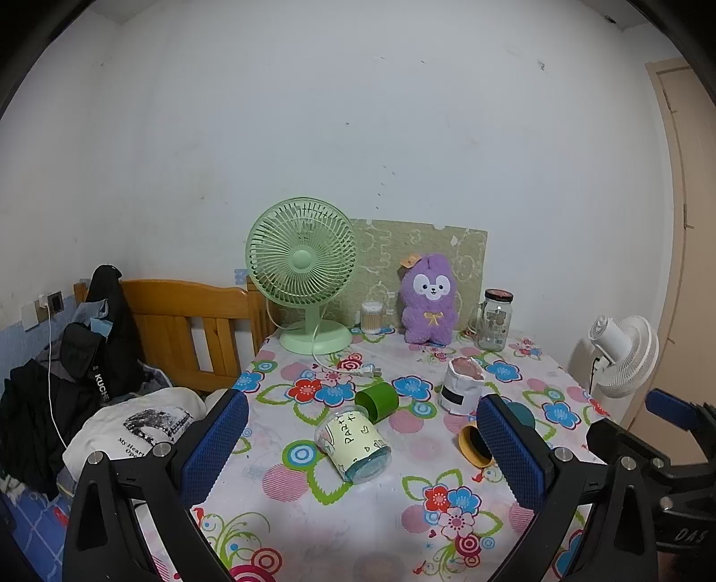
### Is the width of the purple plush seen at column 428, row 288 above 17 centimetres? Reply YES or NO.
NO

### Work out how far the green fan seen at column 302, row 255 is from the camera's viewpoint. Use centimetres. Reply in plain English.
From the lens, the green fan seen at column 302, row 255 is about 48.0 centimetres away.

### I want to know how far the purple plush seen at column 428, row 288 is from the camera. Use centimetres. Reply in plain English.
From where the picture was taken, the purple plush seen at column 428, row 288 is about 64.1 centimetres away.

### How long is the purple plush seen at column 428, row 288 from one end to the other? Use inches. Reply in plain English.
Tip to tip, the purple plush seen at column 428, row 288 measures about 8.4 inches.

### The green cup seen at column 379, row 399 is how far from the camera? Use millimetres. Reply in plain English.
The depth of the green cup seen at column 379, row 399 is 379 millimetres.

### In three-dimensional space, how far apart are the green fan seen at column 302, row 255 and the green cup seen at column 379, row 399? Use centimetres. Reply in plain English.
The direct distance between the green fan seen at column 302, row 255 and the green cup seen at column 379, row 399 works out to 27.9 centimetres.

